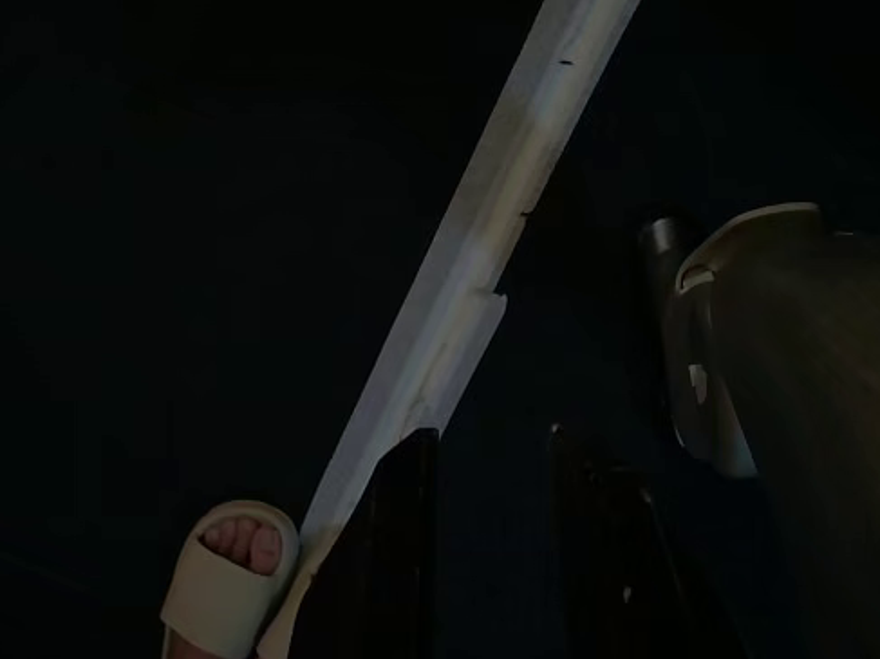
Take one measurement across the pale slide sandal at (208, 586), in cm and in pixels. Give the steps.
Actual size ~ 9.5 cm
Edges: (176, 570), (265, 614)
Size in pixels = sqrt((265 - 176)**2 + (614 - 570)**2) = 99 px
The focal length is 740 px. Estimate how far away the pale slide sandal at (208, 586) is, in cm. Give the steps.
Distance = focal length * actual size / size in pixels = 740 * 9.5 / 99 = 71.0 cm
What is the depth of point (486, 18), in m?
0.555
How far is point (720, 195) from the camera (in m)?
0.573
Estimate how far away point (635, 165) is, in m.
0.572
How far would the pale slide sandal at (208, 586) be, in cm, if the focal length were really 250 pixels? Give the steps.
Distance = focal length * actual size / size in pixels = 250 * 9.5 / 99 = 24.0 cm
